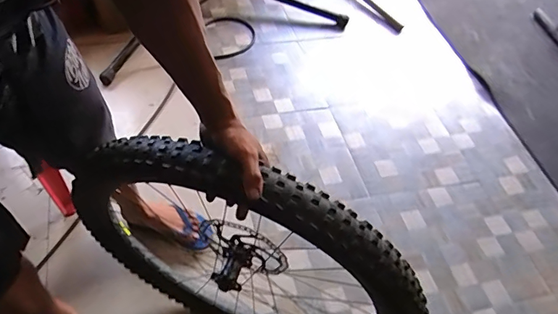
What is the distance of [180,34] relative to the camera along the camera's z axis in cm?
49.1

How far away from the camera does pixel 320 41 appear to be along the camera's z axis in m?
1.87

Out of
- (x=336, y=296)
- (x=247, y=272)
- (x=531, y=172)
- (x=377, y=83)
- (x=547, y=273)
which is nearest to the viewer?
(x=336, y=296)

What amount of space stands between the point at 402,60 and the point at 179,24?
154.7 cm

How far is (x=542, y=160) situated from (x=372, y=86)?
0.63 metres

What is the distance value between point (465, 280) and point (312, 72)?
93.1cm

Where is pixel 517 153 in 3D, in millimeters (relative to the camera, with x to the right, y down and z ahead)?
(813, -10, 1623)

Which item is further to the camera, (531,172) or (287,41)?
(287,41)

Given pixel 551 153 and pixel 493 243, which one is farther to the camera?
pixel 551 153

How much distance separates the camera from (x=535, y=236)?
1.40 meters

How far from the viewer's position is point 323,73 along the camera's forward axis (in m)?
1.78

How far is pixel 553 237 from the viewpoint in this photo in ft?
4.71

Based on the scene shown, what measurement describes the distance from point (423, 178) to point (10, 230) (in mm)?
1248

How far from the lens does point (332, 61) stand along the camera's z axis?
1.84 m

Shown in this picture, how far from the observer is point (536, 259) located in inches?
54.01

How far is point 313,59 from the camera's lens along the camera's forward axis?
1828mm

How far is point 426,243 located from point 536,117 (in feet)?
2.46

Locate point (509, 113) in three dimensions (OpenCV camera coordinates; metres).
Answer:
(0.846, -0.162, 1.746)

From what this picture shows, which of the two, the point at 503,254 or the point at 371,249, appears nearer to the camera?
the point at 371,249

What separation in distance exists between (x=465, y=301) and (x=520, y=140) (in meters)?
0.67

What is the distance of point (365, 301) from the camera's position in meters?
0.73

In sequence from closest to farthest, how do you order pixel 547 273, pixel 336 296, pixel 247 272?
pixel 336 296, pixel 247 272, pixel 547 273

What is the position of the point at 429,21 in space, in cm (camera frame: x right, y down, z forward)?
(63.5, -58.2, 198.5)
